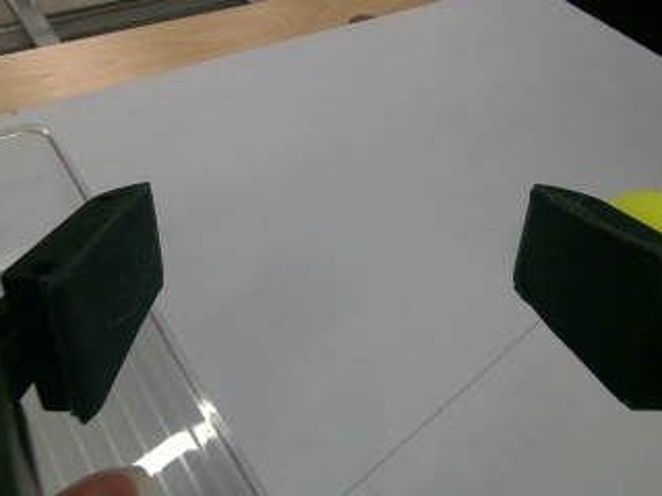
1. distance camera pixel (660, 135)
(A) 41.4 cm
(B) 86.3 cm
A
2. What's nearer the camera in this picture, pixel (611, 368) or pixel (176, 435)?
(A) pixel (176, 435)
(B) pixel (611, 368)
B
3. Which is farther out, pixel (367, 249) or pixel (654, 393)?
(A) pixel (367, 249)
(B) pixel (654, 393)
A
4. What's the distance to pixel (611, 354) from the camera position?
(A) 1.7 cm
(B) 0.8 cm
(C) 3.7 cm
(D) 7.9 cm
D
